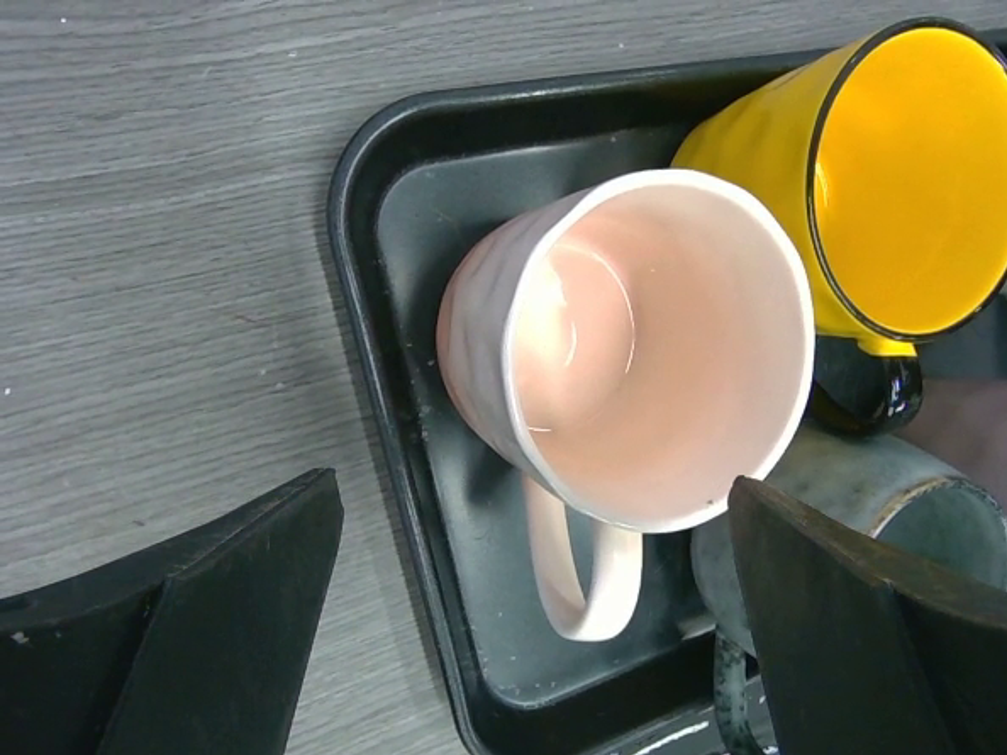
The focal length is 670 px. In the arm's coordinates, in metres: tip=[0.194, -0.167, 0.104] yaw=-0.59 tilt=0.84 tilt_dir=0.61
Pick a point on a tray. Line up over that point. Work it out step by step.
Tray: at (450, 162)
Where the gripper would land: (513, 473)
Error right in the picture ≈ 0.003 m
Error up in the picture ≈ 0.090 m
Picture right, in the arm's axes = (cos(yaw), sin(yaw)) = (cos(-0.59), sin(-0.59)) = (0.831, -0.556)
Picture up, in the arm's axes = (-sin(yaw), cos(yaw)) = (0.556, 0.831)
Move = error right * picture right + error up * picture up = 0.003 * (0.831, -0.556) + 0.090 * (0.556, 0.831) = (0.053, 0.073) m
New position = tip + move = (0.194, -0.167) + (0.053, 0.073) = (0.247, -0.094) m
Distance to move = sqrt(0.053^2 + 0.073^2) = 0.090 m
Already lined up (within 0.02 m)? 0.090 >= 0.02, so no
